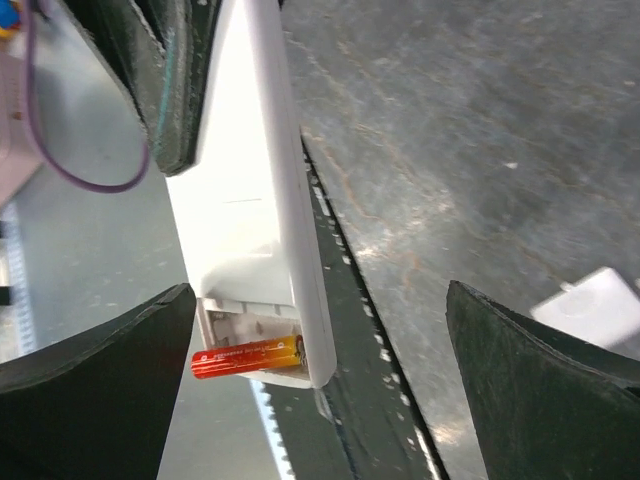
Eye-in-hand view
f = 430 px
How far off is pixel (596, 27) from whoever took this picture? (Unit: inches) About 9.8 in from the camera.
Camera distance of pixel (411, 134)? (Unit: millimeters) 308 mm or so.
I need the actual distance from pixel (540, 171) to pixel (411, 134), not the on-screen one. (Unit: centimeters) Around 9.0 cm.
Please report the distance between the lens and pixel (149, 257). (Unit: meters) 0.451 m or so.
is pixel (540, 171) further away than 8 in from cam Yes.
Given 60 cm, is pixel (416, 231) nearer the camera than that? Yes.
